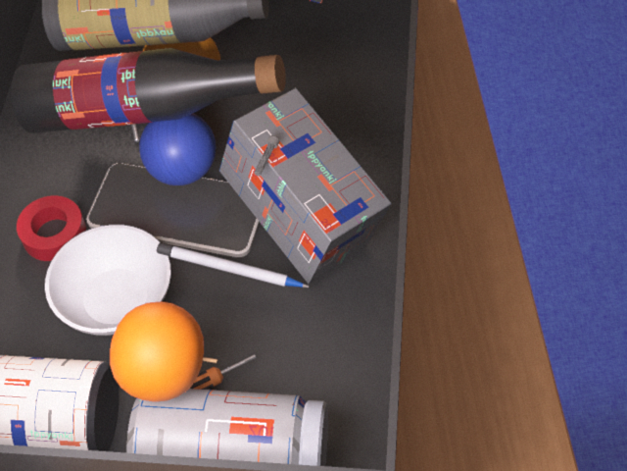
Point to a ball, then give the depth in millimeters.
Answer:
(177,149), 908 millimeters

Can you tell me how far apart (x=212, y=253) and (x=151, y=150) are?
10.3 cm

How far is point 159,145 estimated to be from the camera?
2.986 ft

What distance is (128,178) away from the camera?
0.966m

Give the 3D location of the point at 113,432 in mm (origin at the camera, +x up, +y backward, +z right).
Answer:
(-152, -827, -155)

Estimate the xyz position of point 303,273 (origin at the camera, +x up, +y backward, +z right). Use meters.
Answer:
(-0.032, -0.891, -0.009)

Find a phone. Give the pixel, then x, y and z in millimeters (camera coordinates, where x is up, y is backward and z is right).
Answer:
(175, 211), at (21, -943, -122)

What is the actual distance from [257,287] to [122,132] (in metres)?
0.219

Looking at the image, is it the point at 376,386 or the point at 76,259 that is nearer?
the point at 376,386

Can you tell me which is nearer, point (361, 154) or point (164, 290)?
point (164, 290)

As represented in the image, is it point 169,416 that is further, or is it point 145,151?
point 145,151

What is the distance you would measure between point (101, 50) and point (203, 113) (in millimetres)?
138

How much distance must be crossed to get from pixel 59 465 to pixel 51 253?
29.6cm

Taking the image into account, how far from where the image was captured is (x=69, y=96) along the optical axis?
2.932 feet

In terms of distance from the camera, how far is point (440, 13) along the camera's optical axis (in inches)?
42.44

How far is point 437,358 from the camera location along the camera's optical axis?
2.831ft

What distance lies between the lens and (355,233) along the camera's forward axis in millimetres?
854

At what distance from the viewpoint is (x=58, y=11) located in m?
0.925

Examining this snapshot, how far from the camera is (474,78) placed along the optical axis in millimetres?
1027
